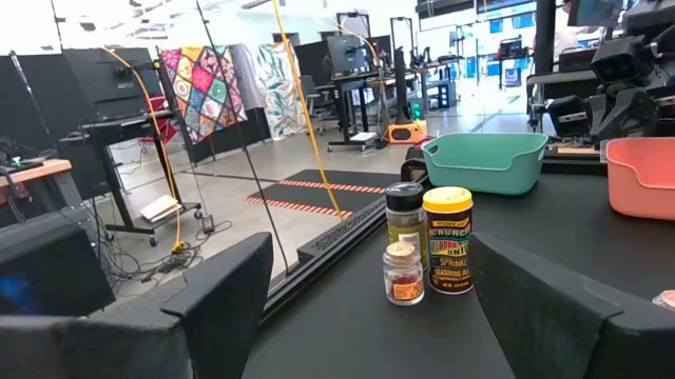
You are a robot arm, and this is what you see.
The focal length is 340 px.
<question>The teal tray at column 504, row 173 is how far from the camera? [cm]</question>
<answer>It's 56.8 cm away.</answer>
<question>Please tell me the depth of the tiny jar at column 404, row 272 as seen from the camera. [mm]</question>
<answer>About 351 mm.</answer>
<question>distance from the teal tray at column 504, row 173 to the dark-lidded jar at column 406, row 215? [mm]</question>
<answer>274 mm</answer>
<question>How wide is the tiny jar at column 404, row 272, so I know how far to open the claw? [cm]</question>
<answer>My estimate is 4.0 cm.</answer>
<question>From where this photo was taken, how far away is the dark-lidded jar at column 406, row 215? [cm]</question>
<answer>Somewhere near 38.9 cm.</answer>
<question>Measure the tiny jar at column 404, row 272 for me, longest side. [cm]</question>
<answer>It comes to about 6.6 cm.</answer>
